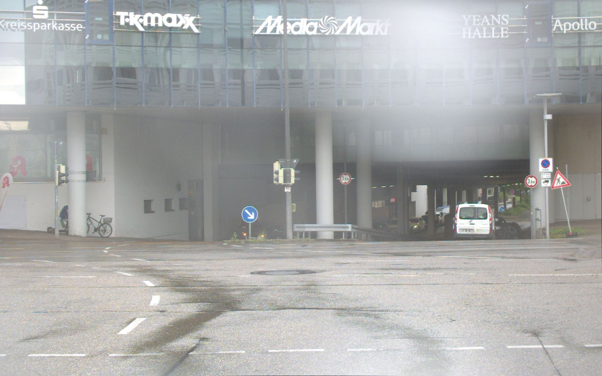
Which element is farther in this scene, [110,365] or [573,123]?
[573,123]

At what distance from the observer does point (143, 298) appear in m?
15.4

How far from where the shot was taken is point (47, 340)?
34.7 feet

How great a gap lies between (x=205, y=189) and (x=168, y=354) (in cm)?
4978

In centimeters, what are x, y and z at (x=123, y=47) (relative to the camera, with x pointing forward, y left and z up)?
(4457, 729, 564)

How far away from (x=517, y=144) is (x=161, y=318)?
45.3 meters

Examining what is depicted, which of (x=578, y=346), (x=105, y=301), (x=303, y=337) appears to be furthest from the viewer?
(x=105, y=301)

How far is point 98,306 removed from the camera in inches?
546

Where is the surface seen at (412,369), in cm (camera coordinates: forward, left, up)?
(866, -91, -149)

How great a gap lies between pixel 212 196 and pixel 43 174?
43.5 ft

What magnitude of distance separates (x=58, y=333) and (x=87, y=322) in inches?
48.4

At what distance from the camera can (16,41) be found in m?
43.4

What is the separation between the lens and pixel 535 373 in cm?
833

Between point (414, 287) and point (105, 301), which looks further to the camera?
point (414, 287)

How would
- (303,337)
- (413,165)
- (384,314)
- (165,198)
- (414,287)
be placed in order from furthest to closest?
(413,165) > (165,198) > (414,287) > (384,314) > (303,337)

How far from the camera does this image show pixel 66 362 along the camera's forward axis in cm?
920

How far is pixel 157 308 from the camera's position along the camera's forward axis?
1372 cm

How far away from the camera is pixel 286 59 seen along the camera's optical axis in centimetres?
4663

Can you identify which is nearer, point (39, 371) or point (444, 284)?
point (39, 371)

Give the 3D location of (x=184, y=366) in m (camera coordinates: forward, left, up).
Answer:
(9.02, 0.96, -1.52)

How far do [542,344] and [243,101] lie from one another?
37087 mm

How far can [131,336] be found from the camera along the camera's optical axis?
10981 mm

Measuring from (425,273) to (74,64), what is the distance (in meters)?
28.3
